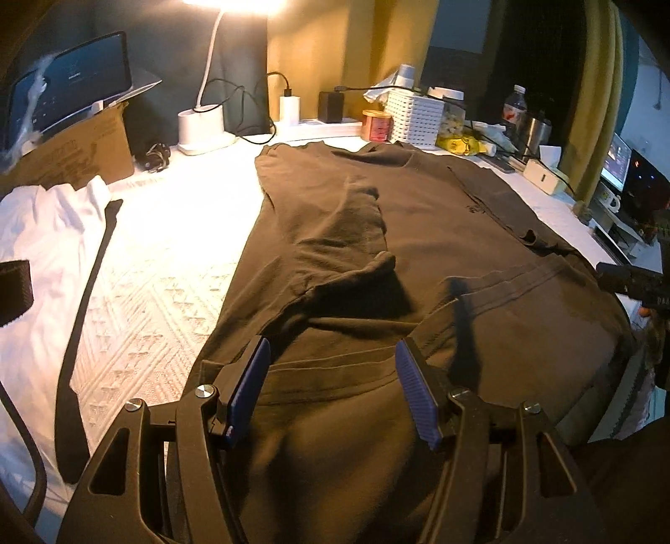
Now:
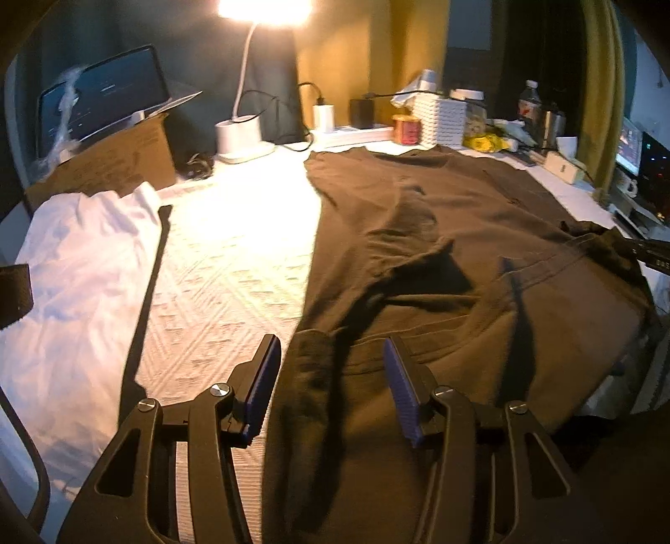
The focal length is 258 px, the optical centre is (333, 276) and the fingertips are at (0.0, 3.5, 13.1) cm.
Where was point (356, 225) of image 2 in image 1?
[292, 232]
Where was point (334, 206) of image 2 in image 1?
[272, 209]
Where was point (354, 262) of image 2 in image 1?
[278, 276]
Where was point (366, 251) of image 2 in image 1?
[294, 263]
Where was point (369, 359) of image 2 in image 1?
[275, 390]
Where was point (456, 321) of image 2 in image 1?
[384, 351]
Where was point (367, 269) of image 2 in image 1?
[290, 285]
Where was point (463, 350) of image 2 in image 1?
[388, 387]
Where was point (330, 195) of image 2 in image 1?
[270, 196]
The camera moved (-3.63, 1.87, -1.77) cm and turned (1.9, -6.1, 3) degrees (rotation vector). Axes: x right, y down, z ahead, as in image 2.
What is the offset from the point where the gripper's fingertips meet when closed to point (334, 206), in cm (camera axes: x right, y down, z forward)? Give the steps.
In image 1: (272, 209)
Lens distortion: too large to triangulate
Depth by eye ≈ 26.3 cm
Right of the camera ≈ 0.1 cm
Down from the camera ≈ -7.4 cm
From the fingertips = (right, down, depth) − fingertips = (0.1, -7.4, 26.3) − (0.0, 3.5, 13.1) = (0.1, -10.9, 13.2) cm
If I closed now, would that point be between the fingertips? no
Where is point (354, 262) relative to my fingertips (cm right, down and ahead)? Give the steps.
In image 1: (278, 276)
Lens distortion: small
Without the rotation = (278, 276) rotated by (-1.9, 6.1, -3) degrees = (306, 287)
Parallax in x = 306 − 354 = -48 px
Pixels from centre = 306 − 333 = -27 px
Depth = (focal length × move right − pixels from centre × move ahead) ÷ parallax = (258 × (-3.63) − (-27) × (-1.77)) ÷ (-48) = (-936.54 − 47.79) ÷ (-48) = -984.33 ÷ (-48) = 20.5 cm
Right of the camera = (x − centre x) × depth ÷ focal length = (354 − 333) × 20.5 ÷ 258 = 1.7 cm
Down from the camera = (y − centre y) × depth ÷ focal length = (262 − 276) × 20.5 ÷ 258 = -1.1 cm
From the fingertips = (right, down, depth) − fingertips = (1.7, -1.1, 20.5) − (0.0, 3.5, 13.1) = (1.7, -4.6, 7.4) cm
If I closed now, would that point be between the fingertips? no
